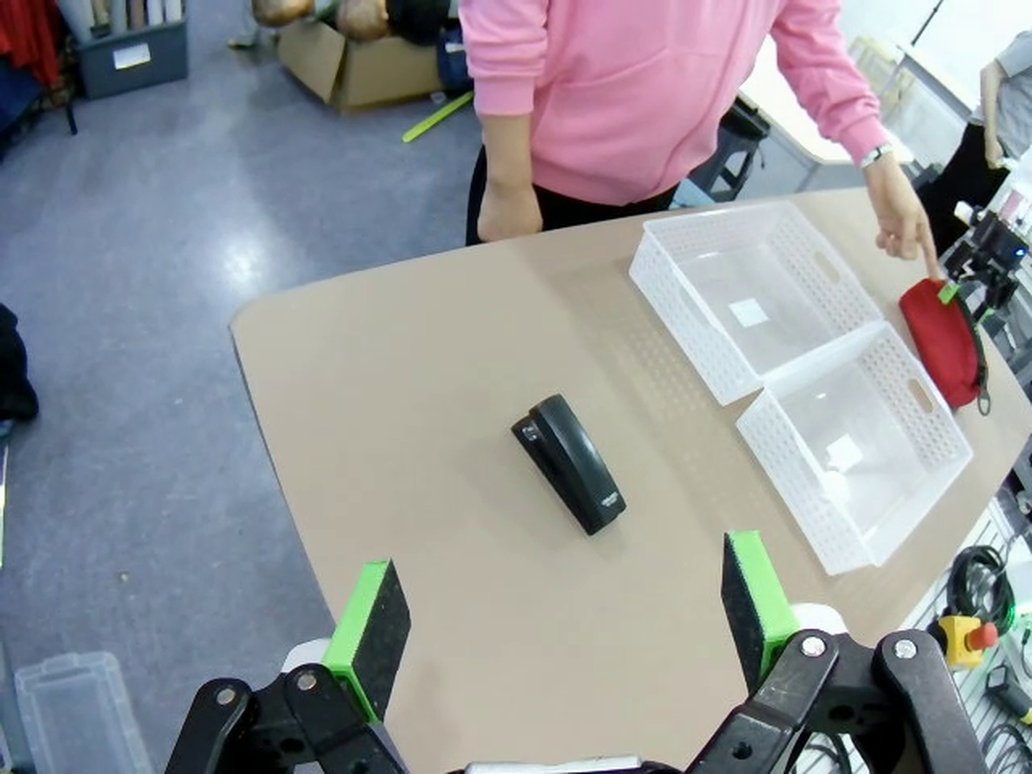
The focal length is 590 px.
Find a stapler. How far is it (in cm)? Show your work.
Position in the image: (570, 465)
Edge pixels: (532, 407), (613, 519)
Apparent size = √((613 - 532)² + (519 - 407)²) = 138 px
Real size ≈ 11.4 cm
Distance from the camera = focal length · real size / apparent size = 590 · 11.4 / 138 = 48.7 cm
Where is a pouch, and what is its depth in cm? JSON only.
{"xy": [944, 339], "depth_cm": 72.8}
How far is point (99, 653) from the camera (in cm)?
96.9
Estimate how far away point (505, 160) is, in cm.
71.4
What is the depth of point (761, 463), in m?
0.572
